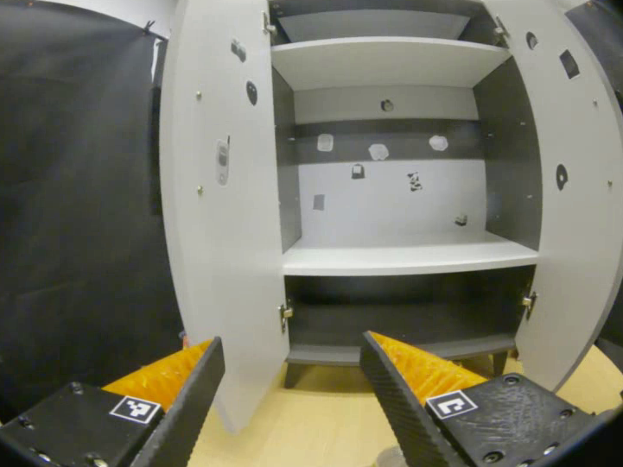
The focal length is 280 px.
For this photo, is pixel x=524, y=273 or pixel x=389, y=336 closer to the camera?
pixel x=524, y=273

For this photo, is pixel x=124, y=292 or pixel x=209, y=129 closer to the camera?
pixel x=209, y=129

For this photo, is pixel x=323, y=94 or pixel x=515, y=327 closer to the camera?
pixel x=515, y=327

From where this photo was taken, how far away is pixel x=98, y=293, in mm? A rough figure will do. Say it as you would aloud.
six hundred ninety-two millimetres

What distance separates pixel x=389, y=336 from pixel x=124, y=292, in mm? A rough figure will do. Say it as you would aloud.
eight hundred fifty-seven millimetres

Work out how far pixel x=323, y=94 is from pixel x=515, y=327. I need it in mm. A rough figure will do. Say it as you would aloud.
seven hundred thirty-three millimetres

